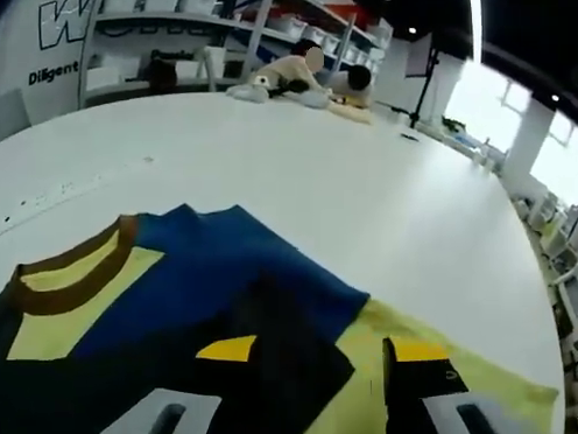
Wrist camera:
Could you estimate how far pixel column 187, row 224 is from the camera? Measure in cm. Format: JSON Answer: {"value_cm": 19.8}
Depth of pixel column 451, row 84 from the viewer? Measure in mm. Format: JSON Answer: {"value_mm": 3928}
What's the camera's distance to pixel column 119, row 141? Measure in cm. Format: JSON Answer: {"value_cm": 34.1}
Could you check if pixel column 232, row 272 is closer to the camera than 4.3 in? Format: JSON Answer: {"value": false}
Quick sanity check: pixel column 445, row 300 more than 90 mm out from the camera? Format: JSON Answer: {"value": true}
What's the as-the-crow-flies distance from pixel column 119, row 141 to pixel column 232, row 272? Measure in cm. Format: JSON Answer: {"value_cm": 35.5}
